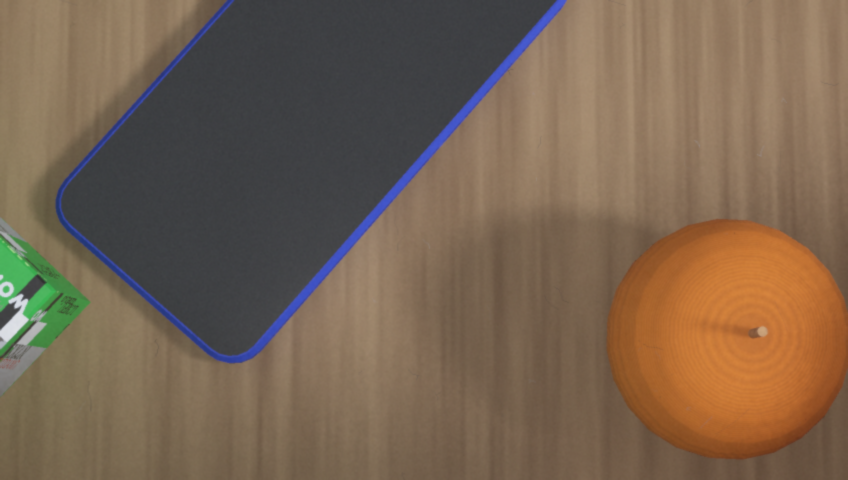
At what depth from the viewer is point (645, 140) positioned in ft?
1.436

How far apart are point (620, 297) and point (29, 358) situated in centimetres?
16.8

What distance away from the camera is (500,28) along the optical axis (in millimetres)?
432

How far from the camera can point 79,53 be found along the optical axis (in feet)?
1.438

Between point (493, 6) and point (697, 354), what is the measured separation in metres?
0.125

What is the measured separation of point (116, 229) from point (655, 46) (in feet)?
0.553

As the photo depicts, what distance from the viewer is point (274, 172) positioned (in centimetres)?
42.7

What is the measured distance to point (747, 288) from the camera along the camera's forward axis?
1.227ft

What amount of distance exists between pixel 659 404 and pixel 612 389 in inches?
1.84

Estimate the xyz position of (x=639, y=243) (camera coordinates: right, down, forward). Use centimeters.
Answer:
(6.4, 0.1, 43.4)

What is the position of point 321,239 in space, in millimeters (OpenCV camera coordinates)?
(-30, 0, 425)

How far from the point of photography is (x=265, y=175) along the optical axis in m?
0.427

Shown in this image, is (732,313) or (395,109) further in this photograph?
(395,109)

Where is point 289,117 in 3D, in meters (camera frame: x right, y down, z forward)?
(-0.039, -0.036, 0.429)

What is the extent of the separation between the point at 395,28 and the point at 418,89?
0.064 ft

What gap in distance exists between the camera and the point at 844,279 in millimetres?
434

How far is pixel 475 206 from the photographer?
435 millimetres

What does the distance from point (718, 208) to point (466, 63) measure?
3.39 inches

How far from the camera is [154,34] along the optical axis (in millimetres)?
439

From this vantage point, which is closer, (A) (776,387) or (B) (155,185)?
(A) (776,387)
